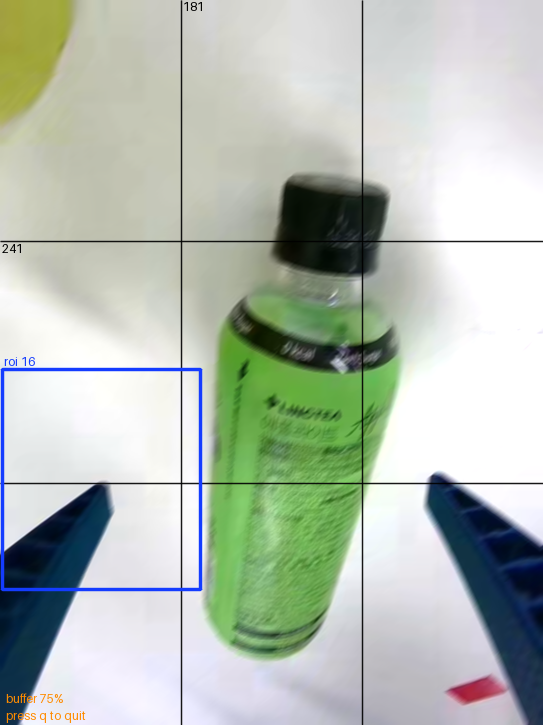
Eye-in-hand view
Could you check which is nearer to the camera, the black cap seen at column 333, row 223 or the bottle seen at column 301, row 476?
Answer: The black cap.
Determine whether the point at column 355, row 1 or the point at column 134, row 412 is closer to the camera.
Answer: The point at column 355, row 1.
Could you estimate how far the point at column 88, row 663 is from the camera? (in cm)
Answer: 38.7 cm.
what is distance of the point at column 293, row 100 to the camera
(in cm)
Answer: 14.3 cm.
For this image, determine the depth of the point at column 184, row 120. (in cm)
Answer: 15.3 cm.
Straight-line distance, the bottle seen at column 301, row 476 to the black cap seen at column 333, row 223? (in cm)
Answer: 7.5 cm.
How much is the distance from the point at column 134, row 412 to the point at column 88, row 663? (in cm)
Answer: 30.0 cm.
